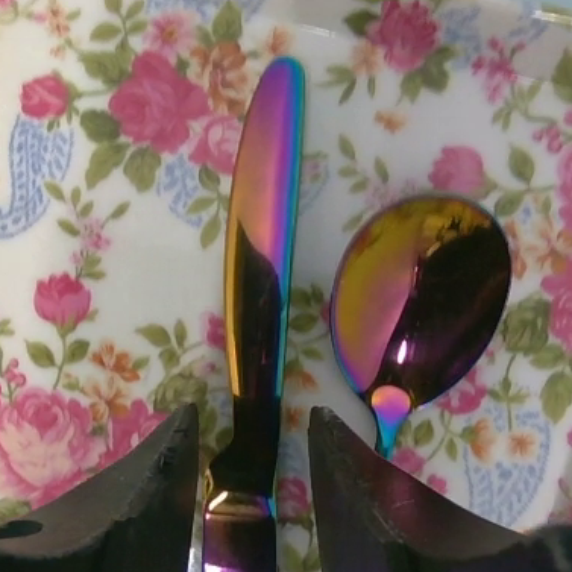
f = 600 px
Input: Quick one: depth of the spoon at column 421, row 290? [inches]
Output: 4.9 in.
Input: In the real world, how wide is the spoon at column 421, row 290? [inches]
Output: 1.9 in.
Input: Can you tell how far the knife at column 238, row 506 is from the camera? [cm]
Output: 14.5 cm.
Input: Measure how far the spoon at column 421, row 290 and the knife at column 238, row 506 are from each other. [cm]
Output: 6.7 cm.
